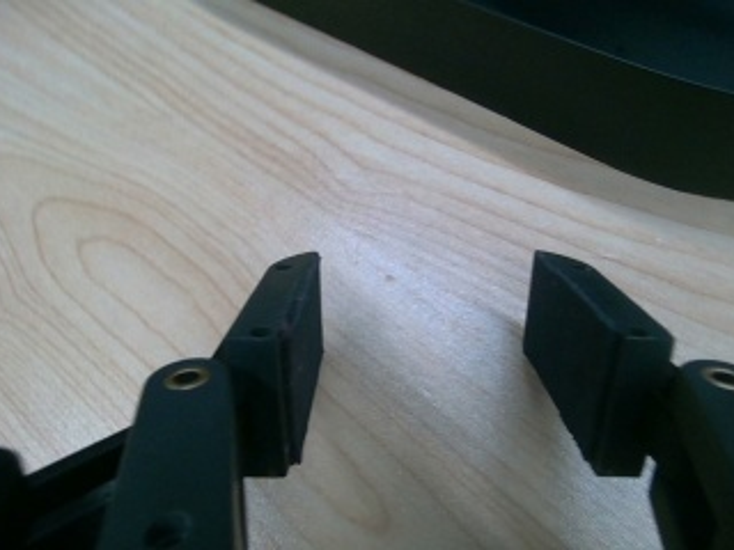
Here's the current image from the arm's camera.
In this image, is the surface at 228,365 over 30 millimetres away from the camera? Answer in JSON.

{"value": true}

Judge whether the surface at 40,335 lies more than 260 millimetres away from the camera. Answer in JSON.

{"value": false}

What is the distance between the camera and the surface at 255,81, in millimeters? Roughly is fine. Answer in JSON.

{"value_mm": 160}

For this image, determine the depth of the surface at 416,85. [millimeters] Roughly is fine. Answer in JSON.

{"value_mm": 153}

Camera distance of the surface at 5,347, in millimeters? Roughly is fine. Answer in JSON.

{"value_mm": 119}

